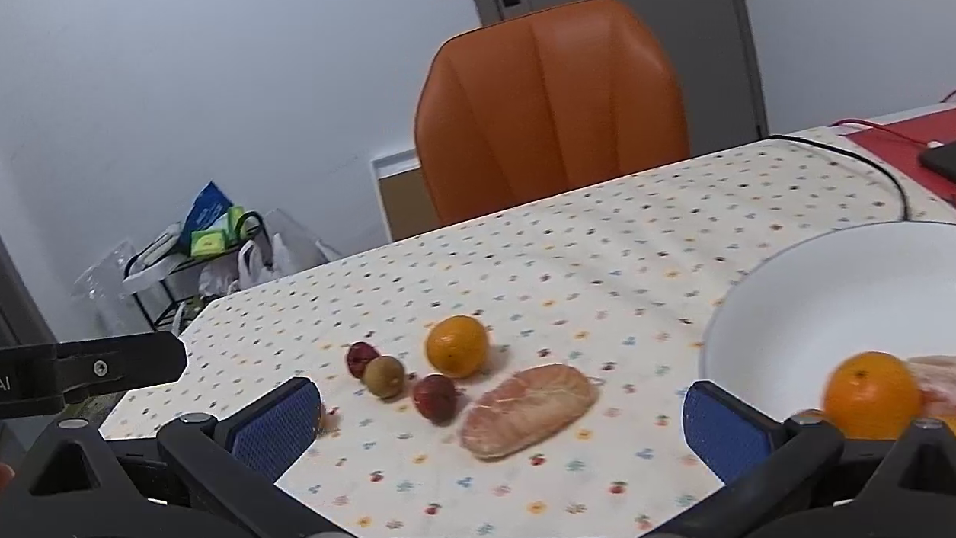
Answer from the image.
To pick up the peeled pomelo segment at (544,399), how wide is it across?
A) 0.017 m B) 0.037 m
B
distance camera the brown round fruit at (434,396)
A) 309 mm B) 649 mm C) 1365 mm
A
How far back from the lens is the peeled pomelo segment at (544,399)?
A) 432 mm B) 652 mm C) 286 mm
C
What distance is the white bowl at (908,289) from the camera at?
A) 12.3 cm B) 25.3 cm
B
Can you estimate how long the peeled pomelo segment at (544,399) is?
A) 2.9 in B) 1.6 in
A
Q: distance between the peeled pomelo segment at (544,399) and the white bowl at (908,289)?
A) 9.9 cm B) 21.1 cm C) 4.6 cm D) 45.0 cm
B
